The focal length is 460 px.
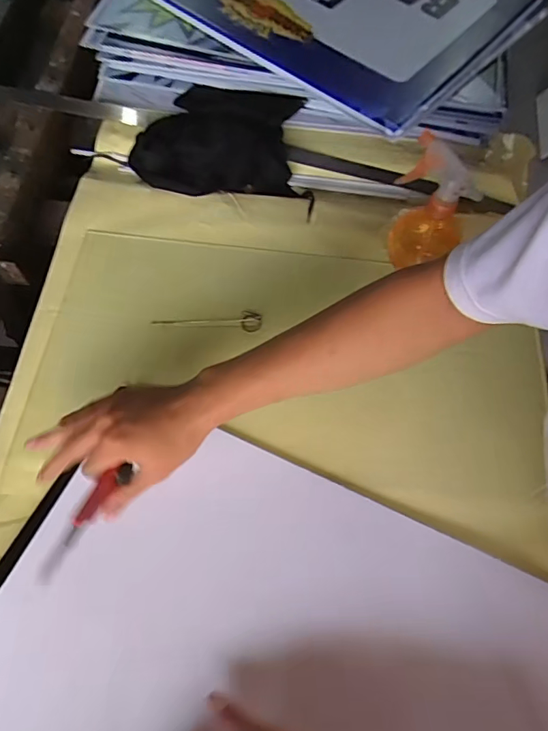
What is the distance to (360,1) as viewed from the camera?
2.357ft

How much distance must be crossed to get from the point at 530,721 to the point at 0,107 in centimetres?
99.3

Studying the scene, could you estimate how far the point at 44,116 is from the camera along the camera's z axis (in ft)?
2.18

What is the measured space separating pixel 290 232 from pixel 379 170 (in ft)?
0.62

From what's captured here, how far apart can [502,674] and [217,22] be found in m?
0.88

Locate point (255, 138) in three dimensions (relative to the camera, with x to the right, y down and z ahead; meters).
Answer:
(-0.027, -0.329, 0.669)

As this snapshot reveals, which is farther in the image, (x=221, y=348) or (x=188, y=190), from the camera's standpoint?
(x=188, y=190)

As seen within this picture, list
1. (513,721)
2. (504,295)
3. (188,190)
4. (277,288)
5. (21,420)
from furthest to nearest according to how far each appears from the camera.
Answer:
(188,190) > (277,288) > (21,420) > (513,721) > (504,295)

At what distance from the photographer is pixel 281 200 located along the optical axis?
2.164ft

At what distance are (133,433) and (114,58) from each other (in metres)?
0.60

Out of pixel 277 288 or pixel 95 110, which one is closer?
pixel 277 288

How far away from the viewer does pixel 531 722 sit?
40.2cm

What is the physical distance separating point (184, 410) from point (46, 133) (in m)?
0.50

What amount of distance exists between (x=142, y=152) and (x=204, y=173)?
0.09 meters

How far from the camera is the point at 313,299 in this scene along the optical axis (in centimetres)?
58.8

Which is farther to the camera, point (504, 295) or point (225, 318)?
point (225, 318)

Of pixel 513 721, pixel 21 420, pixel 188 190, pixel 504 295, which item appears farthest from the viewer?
pixel 188 190

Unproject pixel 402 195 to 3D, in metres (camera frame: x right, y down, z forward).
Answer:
(0.195, -0.258, 0.699)

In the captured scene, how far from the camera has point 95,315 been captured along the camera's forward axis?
22.52 inches

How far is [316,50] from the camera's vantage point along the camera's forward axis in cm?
66.1

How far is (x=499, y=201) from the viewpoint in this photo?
0.72 meters

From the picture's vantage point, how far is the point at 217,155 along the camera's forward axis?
66.8 cm

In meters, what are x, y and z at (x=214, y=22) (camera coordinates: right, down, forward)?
(-0.088, -0.506, 0.681)
